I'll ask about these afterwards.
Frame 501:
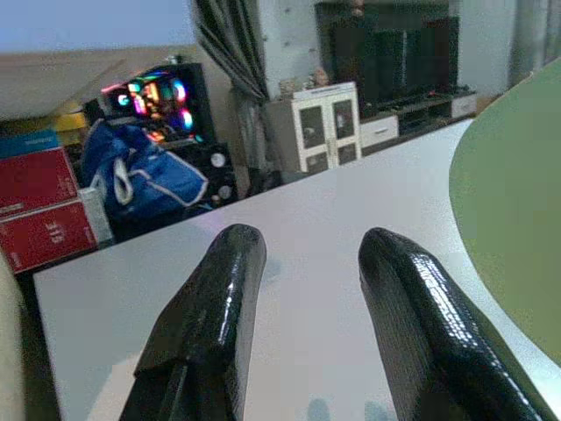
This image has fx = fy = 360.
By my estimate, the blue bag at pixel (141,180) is 795 mm from the camera.
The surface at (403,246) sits 80 mm from the camera.
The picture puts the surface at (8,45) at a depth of 171 mm.
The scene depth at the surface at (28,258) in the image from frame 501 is 663 mm.
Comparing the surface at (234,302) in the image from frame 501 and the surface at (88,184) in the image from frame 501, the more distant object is the surface at (88,184) in the image from frame 501.
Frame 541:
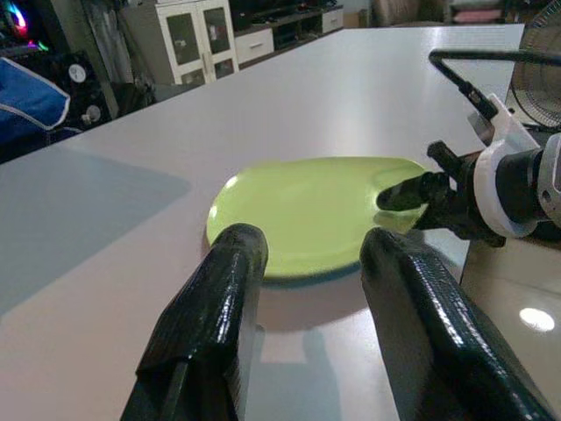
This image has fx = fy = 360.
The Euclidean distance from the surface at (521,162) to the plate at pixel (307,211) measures 192 mm.
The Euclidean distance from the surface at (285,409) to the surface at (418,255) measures 165 mm.
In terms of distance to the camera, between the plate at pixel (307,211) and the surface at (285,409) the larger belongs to the plate at pixel (307,211).
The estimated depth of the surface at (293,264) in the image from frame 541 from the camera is 294 mm.
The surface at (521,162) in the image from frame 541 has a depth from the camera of 220 mm.
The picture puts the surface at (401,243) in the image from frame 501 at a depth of 82 mm.
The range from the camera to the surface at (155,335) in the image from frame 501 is 65 mm.
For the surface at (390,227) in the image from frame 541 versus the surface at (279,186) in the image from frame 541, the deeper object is the surface at (279,186) in the image from frame 541.
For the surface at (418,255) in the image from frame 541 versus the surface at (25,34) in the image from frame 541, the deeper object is the surface at (25,34) in the image from frame 541.
